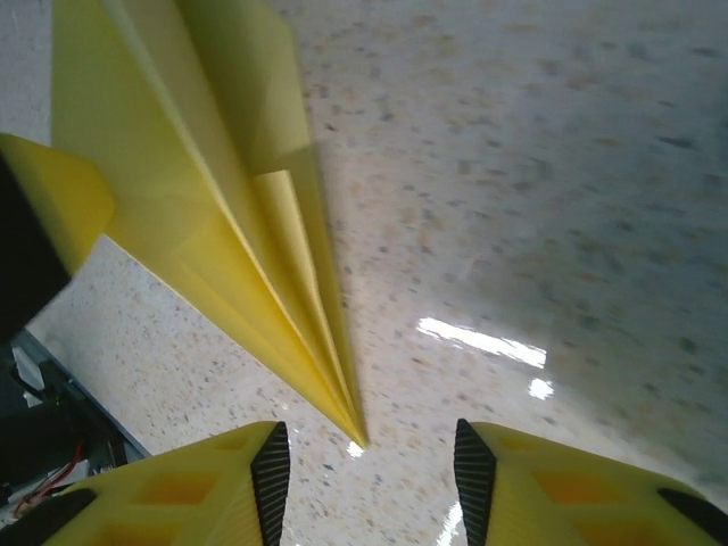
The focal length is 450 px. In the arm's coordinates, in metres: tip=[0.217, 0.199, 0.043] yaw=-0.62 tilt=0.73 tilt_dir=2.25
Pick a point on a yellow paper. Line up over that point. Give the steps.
Yellow paper: at (160, 230)
Going straight down, the gripper lands at: (463, 375)
Error right in the image ≈ -0.089 m
Error up in the image ≈ 0.035 m
Image right, in the arm's axes = (cos(yaw), sin(yaw)) = (cos(-0.62), sin(-0.62)) = (0.814, -0.581)
Image up, in the arm's axes = (-sin(yaw), cos(yaw)) = (0.581, 0.814)
Move = error right × image right + error up × image up = -0.089 × (0.814, -0.581) + 0.035 × (0.581, 0.814) = (-0.052, 0.080) m
Target = tip + move = (0.217, 0.199) + (-0.052, 0.080) = (0.165, 0.279) m
Length of the move = √((-0.052)² + 0.080²) = 0.095 m
Already lined up (within 0.02 m)? 0.095 ≥ 0.02, so no
